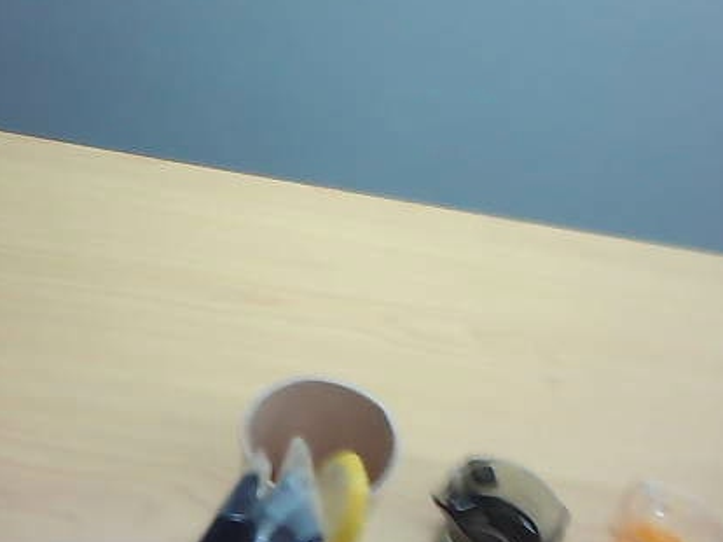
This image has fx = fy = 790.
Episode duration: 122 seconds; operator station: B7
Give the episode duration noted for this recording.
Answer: 122 seconds
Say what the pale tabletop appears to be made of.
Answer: It looks like light-coloured wood or a wood-effect laminate.
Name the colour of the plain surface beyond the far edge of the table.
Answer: Blue-grey
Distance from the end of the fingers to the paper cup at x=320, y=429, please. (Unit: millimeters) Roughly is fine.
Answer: 309 mm from the fingertips.
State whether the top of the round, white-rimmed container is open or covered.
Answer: Open
